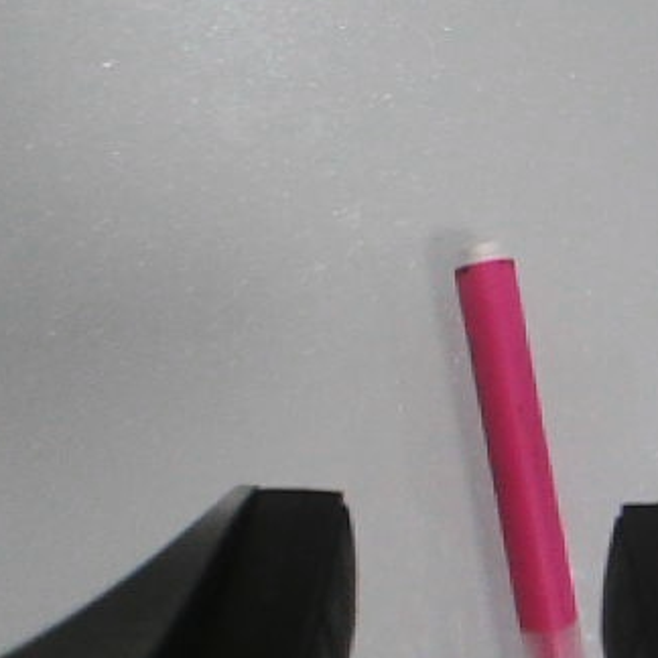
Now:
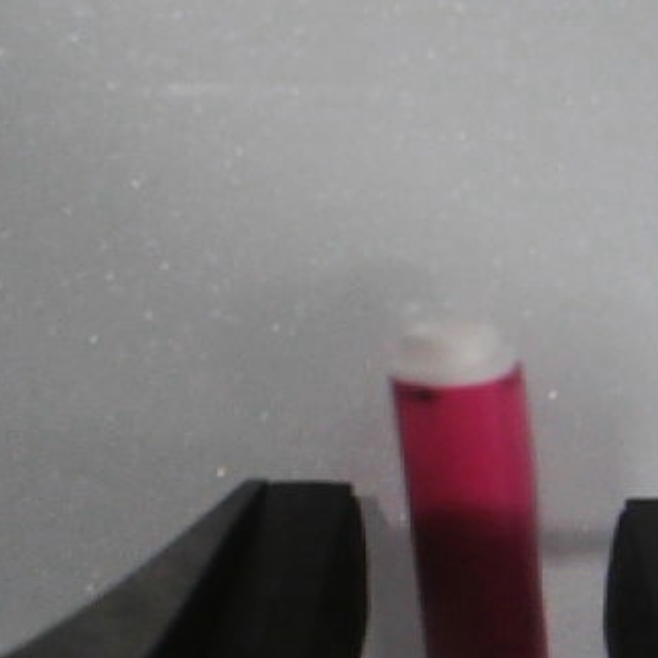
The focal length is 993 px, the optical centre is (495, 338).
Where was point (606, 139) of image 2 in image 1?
[590, 171]
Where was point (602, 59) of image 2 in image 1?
[587, 137]
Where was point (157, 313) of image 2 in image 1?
[390, 247]
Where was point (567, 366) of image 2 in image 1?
[576, 276]
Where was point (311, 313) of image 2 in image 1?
[457, 248]
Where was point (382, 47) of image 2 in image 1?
[490, 133]
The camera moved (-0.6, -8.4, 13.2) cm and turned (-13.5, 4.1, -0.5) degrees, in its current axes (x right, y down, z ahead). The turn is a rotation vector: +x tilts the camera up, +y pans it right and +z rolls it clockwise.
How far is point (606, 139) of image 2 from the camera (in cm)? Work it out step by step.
Same point in image 1: (590, 171)
Lens distortion: small
With the camera's turn undone = (590, 171) rotated by (13.5, -4.1, 0.5) degrees = (525, -83)
Parallax in y = -83 - 139 = -222 px
Pixels from centre = -83 - 338 = -421 px
Depth = (focal length × move down - pixels from centre × move ahead) / parallax = (993 × (-8.4) - (-421) × 13.2) / (-222) = (-8341.2 - (-5557.2)) / (-222) = -2784 / (-222) = 12.5 cm
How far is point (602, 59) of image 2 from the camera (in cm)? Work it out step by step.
Same point in image 1: (587, 137)
Lens distortion: small
With the camera's turn undone = (587, 137) rotated by (13.5, -4.1, 0.5) degrees = (523, -122)
Parallax in y = -122 - 59 = -181 px
Pixels from centre = -122 - 338 = -460 px
Depth = (focal length × move down - pixels from centre × move ahead) / parallax = (993 × (-8.4) - (-460) × 13.2) / (-181) = (-8341.2 - (-6072)) / (-181) = -2269.2 / (-181) = 12.5 cm
